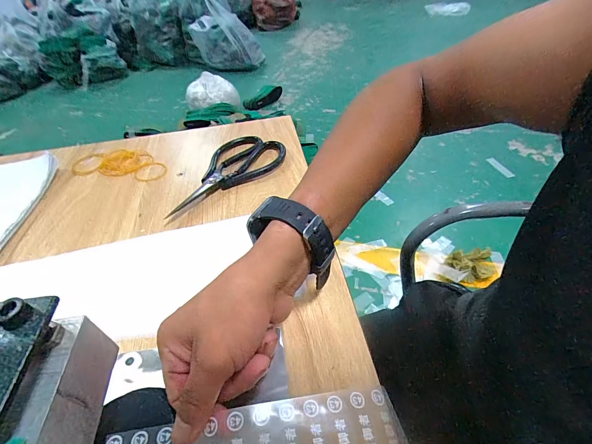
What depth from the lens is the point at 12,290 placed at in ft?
0.99

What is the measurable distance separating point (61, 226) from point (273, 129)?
1.045 ft

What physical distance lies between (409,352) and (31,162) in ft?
1.98

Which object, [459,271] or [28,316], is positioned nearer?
[28,316]

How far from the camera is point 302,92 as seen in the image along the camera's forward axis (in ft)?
8.45

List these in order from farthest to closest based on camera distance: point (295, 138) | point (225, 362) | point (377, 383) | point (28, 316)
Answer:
1. point (295, 138)
2. point (377, 383)
3. point (225, 362)
4. point (28, 316)

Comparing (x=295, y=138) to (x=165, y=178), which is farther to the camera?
(x=295, y=138)

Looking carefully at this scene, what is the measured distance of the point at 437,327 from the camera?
1.445ft

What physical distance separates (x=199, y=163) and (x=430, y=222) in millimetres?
350

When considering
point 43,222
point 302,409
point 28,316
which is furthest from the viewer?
point 43,222

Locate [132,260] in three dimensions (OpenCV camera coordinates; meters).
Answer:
(-0.171, 0.040, 0.327)

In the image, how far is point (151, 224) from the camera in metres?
0.37

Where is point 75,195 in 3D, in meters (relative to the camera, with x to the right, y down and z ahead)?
(-0.291, -0.034, 0.414)

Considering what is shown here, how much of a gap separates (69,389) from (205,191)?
275mm

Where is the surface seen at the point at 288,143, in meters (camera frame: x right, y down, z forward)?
(-0.011, -0.120, 0.478)

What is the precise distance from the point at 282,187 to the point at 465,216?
0.27 m

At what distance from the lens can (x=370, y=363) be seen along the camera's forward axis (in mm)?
235

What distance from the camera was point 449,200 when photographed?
1.50 m

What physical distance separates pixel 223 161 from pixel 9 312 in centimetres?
32.6

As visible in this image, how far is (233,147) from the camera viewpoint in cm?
46.4

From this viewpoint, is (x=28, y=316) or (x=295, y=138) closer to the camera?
(x=28, y=316)

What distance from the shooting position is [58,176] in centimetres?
44.6

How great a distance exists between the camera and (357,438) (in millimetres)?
194
